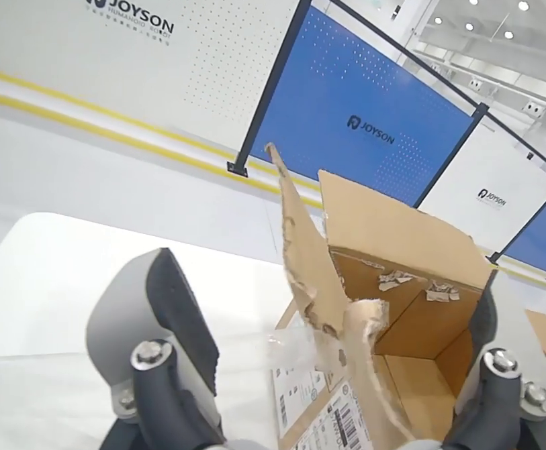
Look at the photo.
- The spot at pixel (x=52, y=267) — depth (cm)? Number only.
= 38.1
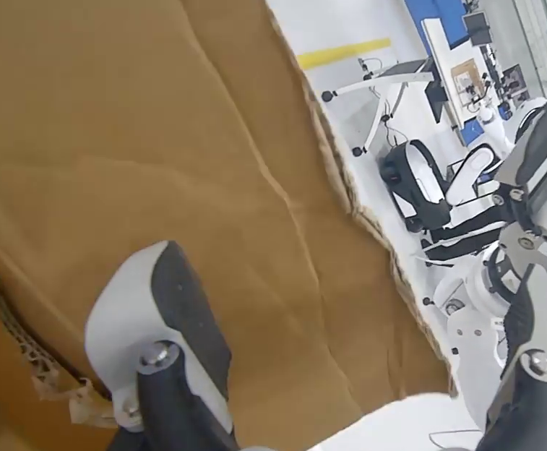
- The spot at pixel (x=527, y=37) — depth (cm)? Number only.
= 634.6
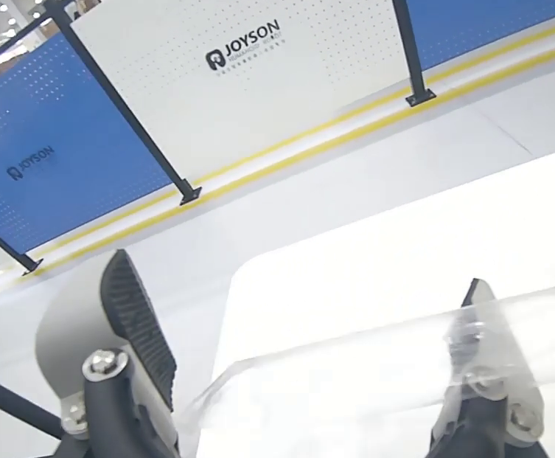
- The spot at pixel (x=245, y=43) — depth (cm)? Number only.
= 182.2
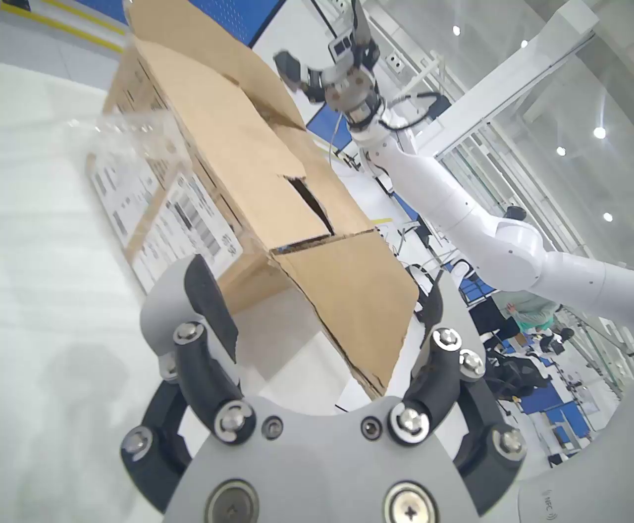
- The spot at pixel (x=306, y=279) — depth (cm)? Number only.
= 18.0
